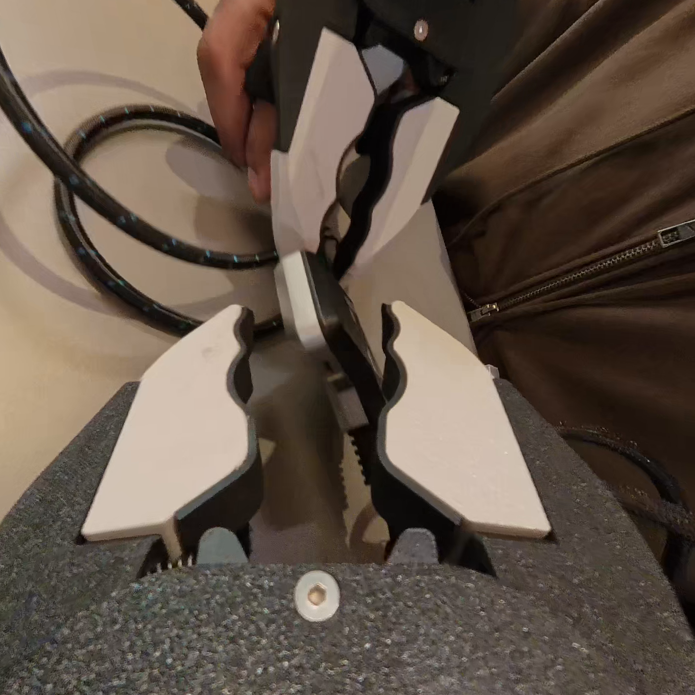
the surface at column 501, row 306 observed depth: 30.4 centimeters
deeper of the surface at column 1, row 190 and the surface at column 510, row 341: the surface at column 510, row 341
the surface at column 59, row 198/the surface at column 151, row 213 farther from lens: the surface at column 151, row 213
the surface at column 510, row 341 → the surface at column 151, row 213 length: 25.3 centimeters
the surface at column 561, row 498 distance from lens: 7.0 centimeters
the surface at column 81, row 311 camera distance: 13.0 centimeters
